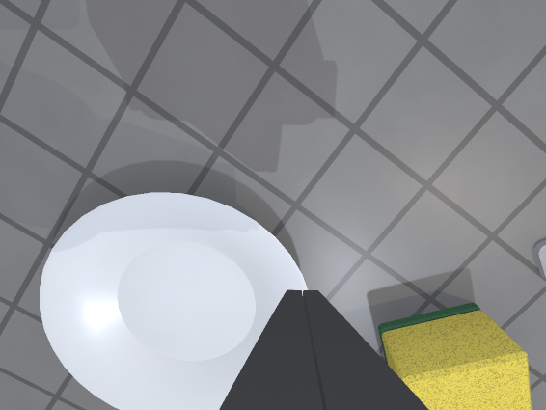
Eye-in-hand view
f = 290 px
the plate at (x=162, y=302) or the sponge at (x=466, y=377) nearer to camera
The sponge

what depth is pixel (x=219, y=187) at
Roughly 15.7 cm

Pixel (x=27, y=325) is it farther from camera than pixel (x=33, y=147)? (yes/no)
Yes

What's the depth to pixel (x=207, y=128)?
Roughly 14.8 cm

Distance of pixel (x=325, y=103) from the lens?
Roughly 14.2 cm

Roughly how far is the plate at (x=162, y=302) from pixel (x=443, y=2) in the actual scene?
Roughly 21.3 cm

